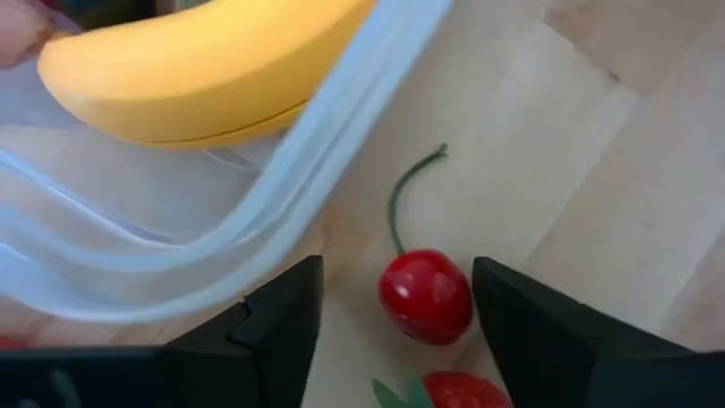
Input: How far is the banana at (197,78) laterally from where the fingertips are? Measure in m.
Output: That's 0.053 metres to the left.
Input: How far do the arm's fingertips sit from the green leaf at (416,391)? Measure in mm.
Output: I'd put it at 36 millimetres.
